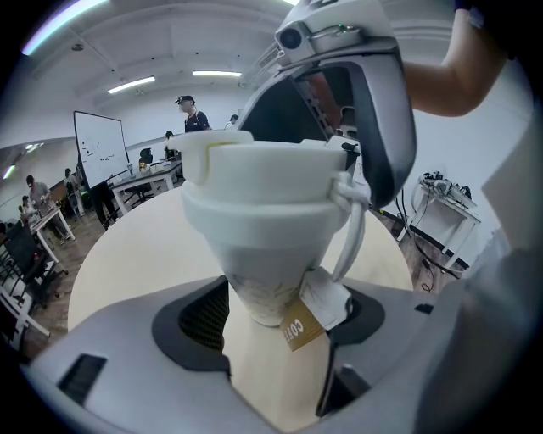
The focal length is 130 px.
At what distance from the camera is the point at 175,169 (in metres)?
1.363

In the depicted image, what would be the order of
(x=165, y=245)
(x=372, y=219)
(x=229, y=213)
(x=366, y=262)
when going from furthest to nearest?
(x=372, y=219) → (x=165, y=245) → (x=366, y=262) → (x=229, y=213)

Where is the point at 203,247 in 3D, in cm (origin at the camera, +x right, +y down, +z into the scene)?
(-15.5, 7.6, 26.9)

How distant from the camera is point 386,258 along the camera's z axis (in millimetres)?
213

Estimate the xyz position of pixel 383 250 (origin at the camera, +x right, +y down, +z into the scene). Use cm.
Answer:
(26.2, 8.5, 23.5)

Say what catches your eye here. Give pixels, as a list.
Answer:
- tapered cup (263, 280)

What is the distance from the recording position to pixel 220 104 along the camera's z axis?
3.406 metres

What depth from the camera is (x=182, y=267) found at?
21.7 cm

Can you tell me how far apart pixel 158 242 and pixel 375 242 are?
555mm

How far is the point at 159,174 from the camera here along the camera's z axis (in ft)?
3.519

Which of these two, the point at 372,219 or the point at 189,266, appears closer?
the point at 189,266

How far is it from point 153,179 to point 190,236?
53.33 inches

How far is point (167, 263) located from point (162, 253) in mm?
41

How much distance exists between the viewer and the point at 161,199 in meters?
0.512

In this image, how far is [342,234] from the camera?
297 millimetres

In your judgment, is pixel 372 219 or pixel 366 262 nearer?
pixel 366 262

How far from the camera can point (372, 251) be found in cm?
23.8

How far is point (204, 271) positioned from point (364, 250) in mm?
337
